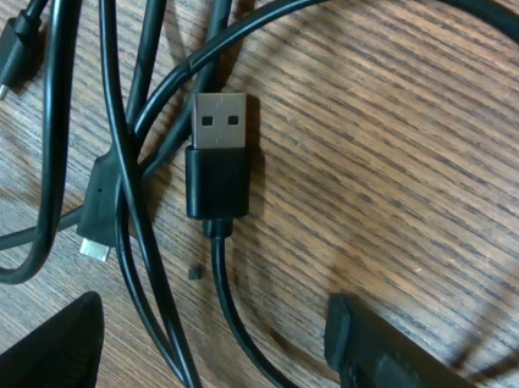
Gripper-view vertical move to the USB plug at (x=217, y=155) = Up.
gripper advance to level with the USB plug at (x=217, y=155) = 1.1 cm.
